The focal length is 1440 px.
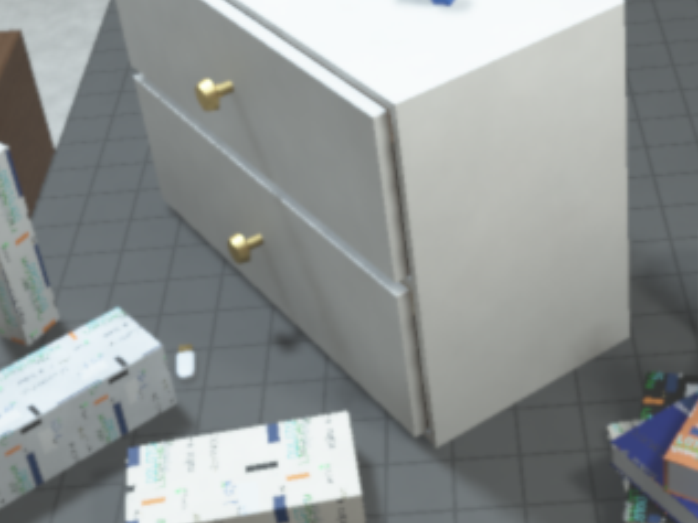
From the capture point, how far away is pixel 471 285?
111.1 cm

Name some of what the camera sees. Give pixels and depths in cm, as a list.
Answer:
- box (1,239): 128.1 cm

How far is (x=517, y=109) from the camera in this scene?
105.0 centimetres

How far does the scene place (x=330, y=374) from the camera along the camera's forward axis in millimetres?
1266

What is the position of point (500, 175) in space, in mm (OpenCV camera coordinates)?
(113, -65, 1072)

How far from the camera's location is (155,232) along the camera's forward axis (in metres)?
1.471

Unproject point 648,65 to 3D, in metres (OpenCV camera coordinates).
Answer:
(0.340, -0.223, 1.617)

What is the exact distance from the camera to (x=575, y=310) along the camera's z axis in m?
1.196

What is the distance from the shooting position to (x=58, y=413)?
118.1cm

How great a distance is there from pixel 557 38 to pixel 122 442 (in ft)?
1.653

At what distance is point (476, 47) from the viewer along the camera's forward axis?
1.032 m

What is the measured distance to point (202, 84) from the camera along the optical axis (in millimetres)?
1182
